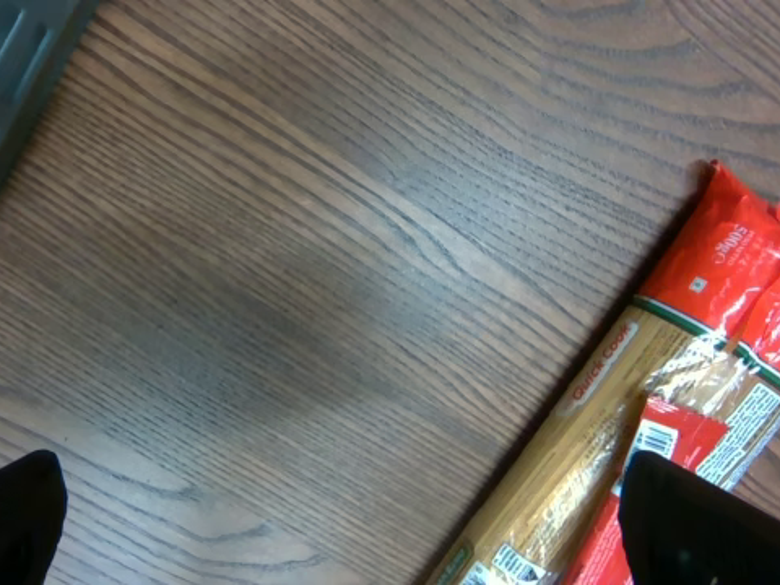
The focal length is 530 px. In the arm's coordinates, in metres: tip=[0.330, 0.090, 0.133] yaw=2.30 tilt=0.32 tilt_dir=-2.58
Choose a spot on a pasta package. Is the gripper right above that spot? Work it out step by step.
Pasta package: at (732, 327)
Spot straight below the gripper: (315, 326)
Offset right in the picture ≈ 0.165 m
Offset up in the picture ≈ 0.008 m
Picture right, in the arm's axes = (cos(yaw), sin(yaw)) = (cos(2.30), sin(2.30)) = (-0.666, 0.746)
Picture up, in the arm's axes = (-sin(yaw), cos(yaw)) = (-0.746, -0.666)
Move = offset right * picture right + offset up * picture up = 0.165 * (-0.666, 0.746) + 0.008 * (-0.746, -0.666) = (-0.116, 0.118) m
Goal = tip + move = (0.330, 0.090) + (-0.116, 0.118) = (0.214, 0.208) m
Length of the move = sqrt((-0.116)^2 + 0.118^2) = 0.165 m
Lined up (within 0.02 m)? 0.165 >= 0.02, so no
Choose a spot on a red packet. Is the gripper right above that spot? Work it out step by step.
Red packet: at (678, 433)
Spot straight below the gripper: (315, 326)
Offset right in the picture ≈ 0.142 m
Offset up in the picture ≈ -0.033 m
Picture right, in the arm's axes = (cos(yaw), sin(yaw)) = (cos(2.30), sin(2.30)) = (-0.666, 0.746)
Picture up, in the arm's axes = (-sin(yaw), cos(yaw)) = (-0.746, -0.666)
Move = offset right * picture right + offset up * picture up = 0.142 * (-0.666, 0.746) + (-0.033) * (-0.746, -0.666) = (-0.070, 0.128) m
Goal = tip + move = (0.330, 0.090) + (-0.070, 0.128) = (0.260, 0.218) m
Length of the move = sqrt((-0.070)^2 + 0.128^2) = 0.146 m
Lined up (within 0.02 m)? 0.146 >= 0.02, so no
